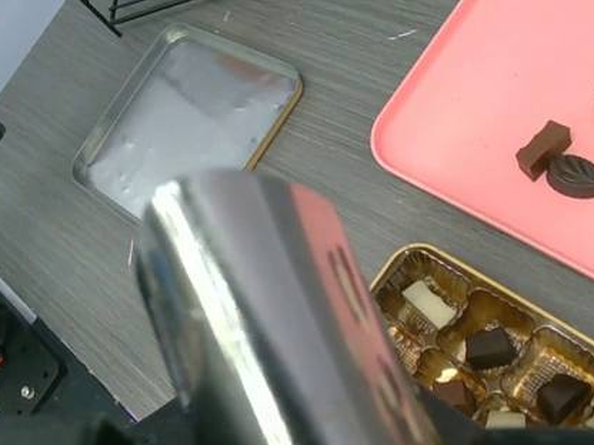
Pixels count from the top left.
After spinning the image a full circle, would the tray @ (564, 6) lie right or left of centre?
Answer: right
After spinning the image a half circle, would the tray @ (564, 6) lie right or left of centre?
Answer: left
